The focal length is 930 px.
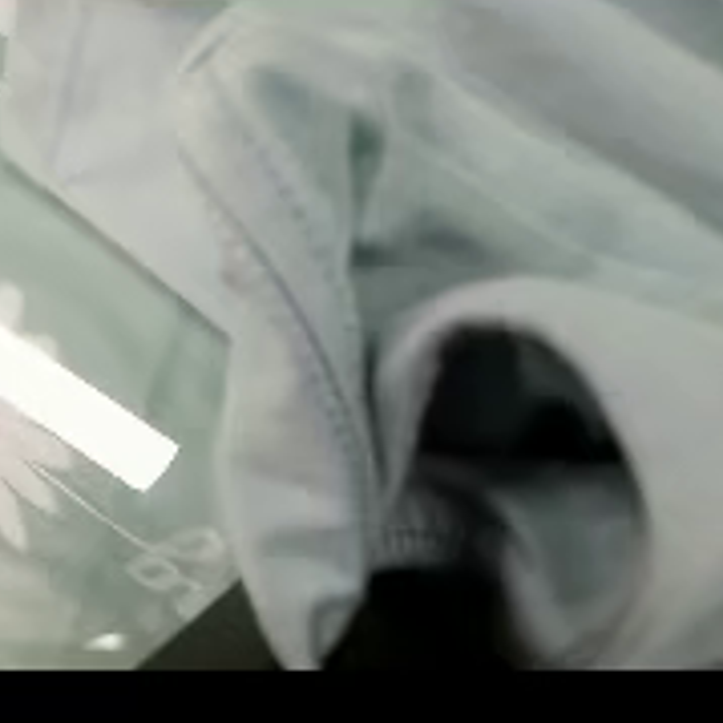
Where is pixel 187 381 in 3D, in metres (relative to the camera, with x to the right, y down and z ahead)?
(-0.058, 0.007, 0.305)

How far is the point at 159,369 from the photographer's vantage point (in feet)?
1.01

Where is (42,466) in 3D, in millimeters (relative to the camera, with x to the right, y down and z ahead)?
(-120, 40, 342)

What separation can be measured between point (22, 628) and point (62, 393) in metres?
0.11

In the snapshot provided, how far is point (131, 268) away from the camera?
30.4 centimetres

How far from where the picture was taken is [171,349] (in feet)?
1.00

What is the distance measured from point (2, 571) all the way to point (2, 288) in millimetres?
118

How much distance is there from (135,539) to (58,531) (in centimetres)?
3.7

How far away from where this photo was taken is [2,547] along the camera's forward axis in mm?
362

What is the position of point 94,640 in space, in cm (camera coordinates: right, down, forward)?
(-10.3, 10.8, 35.3)

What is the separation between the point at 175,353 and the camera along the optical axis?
30.4 cm

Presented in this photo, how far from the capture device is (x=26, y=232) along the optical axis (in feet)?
1.05

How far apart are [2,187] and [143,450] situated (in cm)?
10.4

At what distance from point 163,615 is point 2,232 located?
0.493ft

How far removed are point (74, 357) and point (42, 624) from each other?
4.61 inches

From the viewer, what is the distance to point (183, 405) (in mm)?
307

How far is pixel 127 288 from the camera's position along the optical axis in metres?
0.31

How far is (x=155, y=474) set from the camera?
1.049 feet
